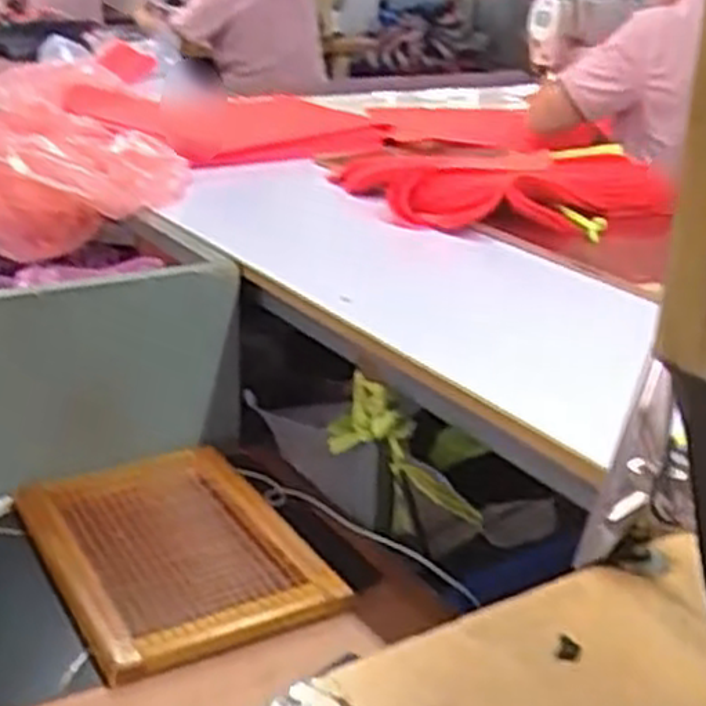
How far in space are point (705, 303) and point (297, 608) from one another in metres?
0.69

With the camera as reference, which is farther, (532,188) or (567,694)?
(532,188)

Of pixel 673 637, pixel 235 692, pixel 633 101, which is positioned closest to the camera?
pixel 673 637

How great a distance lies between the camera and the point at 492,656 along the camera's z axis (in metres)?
0.53

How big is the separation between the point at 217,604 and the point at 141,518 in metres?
0.18

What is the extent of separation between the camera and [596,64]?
5.670 ft

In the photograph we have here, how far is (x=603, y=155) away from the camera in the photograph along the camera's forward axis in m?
1.43

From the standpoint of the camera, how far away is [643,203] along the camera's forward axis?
138.7 cm

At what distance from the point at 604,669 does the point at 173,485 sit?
0.65m

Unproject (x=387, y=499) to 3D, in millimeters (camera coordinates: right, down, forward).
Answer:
(36, 154, 1046)

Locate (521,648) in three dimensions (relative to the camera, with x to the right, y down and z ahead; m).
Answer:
(0.090, 0.158, 0.532)

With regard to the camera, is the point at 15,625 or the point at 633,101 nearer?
the point at 15,625

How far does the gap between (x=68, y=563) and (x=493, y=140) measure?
3.483 ft

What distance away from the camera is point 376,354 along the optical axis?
0.96m

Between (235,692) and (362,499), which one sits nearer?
(235,692)

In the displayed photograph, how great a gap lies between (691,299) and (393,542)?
79.0 centimetres

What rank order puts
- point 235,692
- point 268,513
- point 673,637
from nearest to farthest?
point 673,637
point 235,692
point 268,513

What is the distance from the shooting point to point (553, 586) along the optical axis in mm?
583

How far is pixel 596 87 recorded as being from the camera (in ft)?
5.69

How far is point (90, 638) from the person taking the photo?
0.87m

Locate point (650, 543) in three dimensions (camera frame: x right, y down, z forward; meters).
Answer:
(0.180, 0.116, 0.605)

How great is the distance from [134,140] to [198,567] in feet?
2.43

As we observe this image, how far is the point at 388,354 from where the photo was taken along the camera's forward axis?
0.94 metres
